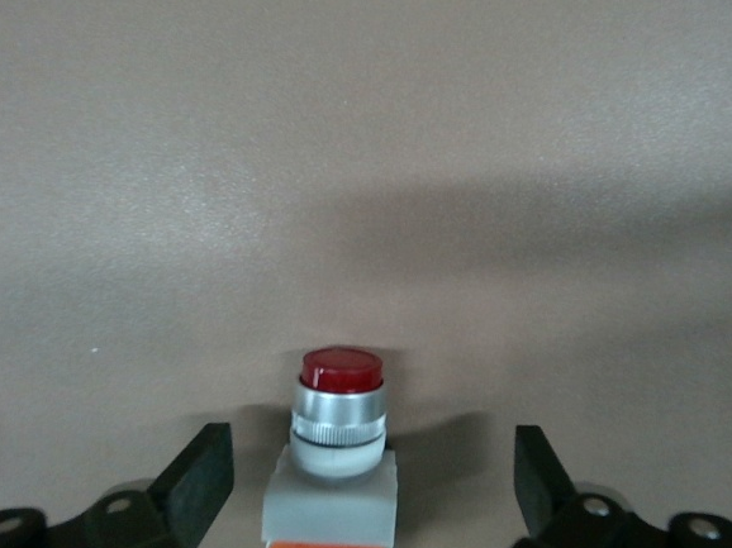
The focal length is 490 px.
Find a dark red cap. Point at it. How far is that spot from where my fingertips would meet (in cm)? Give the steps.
Where the fingertips would meet: at (373, 454), depth ≈ 16.4 cm
Dark red cap: at (333, 370), depth ≈ 13.7 cm
Forward = object depth − fingertip depth = 13.7 − 16.4 = -2.7 cm
Right of the fingertips ≈ -0.9 cm
Down from the fingertips ≈ -3.4 cm
Total distance = √(forward² + right² + down²) = √((-2.7)² + (-0.9)² + (-3.4)²) = 4.4 cm
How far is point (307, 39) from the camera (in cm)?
14.8
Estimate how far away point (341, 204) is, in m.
0.154
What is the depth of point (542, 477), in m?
0.121
